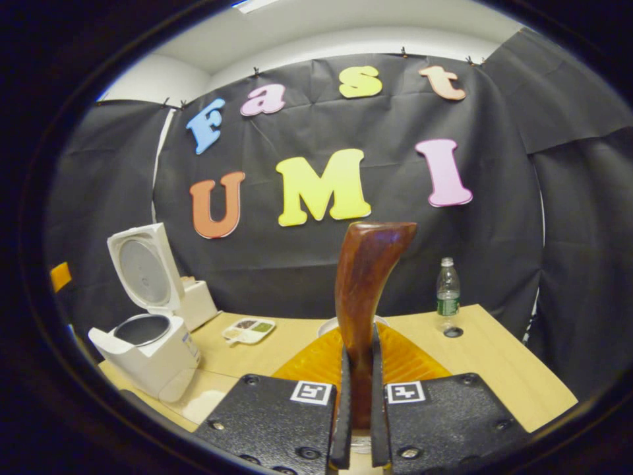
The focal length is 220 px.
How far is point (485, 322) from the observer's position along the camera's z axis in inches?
15.08

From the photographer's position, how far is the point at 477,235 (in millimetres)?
599

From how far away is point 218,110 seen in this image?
2.677ft

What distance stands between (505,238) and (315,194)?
76.2cm

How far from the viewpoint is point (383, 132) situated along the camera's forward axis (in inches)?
27.09

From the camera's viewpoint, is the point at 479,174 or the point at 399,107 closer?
the point at 479,174

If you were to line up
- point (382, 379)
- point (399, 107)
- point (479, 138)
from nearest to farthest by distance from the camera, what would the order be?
point (382, 379)
point (479, 138)
point (399, 107)

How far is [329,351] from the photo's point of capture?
0.301 feet

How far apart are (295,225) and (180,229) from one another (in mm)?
597

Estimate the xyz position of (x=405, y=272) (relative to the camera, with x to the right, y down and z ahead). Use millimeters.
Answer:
(310, 142, 684)

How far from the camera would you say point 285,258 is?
79.0cm

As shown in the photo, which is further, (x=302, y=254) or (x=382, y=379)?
(x=302, y=254)

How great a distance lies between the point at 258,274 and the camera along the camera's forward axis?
0.814 m

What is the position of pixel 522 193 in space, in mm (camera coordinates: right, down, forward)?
(786, -210, 504)

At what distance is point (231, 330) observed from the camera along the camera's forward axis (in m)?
0.596

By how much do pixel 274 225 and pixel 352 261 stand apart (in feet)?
2.454

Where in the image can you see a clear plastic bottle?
[448,287]

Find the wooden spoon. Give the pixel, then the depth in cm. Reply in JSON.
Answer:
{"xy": [366, 290], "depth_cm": 7.9}

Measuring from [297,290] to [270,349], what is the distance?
12.60 inches
